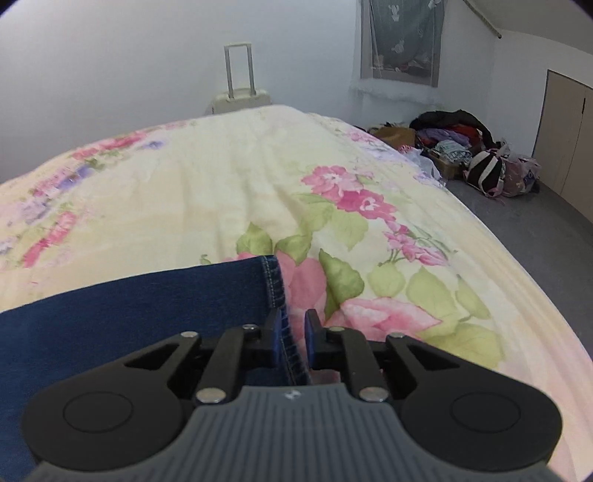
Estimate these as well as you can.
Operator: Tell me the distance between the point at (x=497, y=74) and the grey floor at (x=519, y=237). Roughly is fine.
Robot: Approx. 194 cm.
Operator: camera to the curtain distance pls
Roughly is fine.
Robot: Approx. 166 cm.
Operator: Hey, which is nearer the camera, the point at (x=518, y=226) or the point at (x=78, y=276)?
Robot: The point at (x=78, y=276).
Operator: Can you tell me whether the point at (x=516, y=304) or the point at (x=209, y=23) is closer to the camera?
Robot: The point at (x=516, y=304).
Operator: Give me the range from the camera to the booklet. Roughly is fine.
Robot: Not in this picture.
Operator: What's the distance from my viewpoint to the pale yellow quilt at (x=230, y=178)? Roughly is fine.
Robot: Approx. 36 cm.
